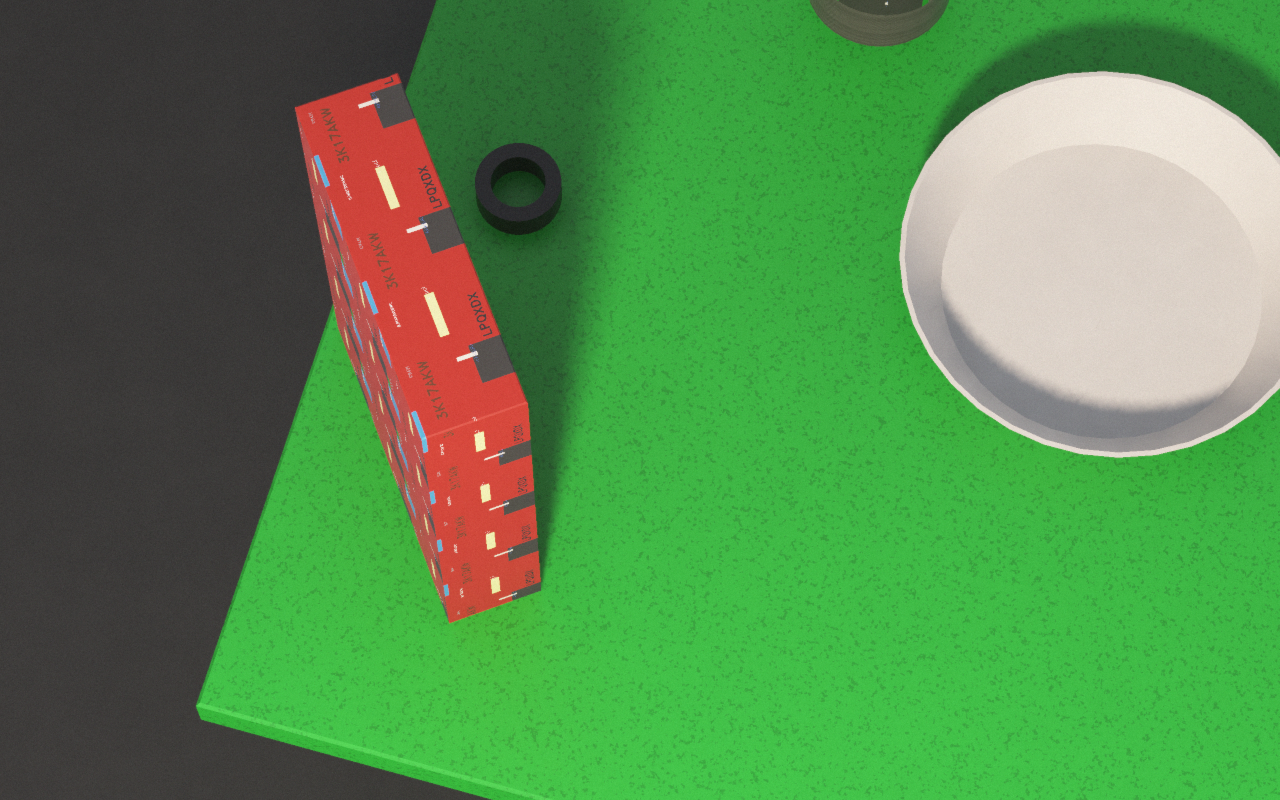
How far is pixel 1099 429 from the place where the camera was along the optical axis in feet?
6.640

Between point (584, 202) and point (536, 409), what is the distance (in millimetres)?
133

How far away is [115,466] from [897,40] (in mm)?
1064

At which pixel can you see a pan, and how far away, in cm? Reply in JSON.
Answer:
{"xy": [1100, 263], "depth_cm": 206.2}

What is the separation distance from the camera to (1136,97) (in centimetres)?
206.8

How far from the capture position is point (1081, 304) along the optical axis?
2.052m

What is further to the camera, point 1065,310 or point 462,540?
point 1065,310

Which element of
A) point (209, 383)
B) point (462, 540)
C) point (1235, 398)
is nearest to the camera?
point (462, 540)

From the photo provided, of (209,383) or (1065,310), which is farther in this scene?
(209,383)

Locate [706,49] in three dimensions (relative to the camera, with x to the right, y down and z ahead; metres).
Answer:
(0.040, -0.209, 2.117)

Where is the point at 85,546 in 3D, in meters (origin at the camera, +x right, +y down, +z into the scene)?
(-0.458, 0.121, 2.930)

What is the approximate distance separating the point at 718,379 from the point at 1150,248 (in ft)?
0.869

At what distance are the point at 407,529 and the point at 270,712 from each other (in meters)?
0.130

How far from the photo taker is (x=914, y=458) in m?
2.021

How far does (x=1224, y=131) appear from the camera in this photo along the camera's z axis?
2.058 m

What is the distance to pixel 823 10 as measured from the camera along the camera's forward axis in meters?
2.111

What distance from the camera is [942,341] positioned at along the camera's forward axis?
79.68 inches

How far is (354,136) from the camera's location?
69.97 inches
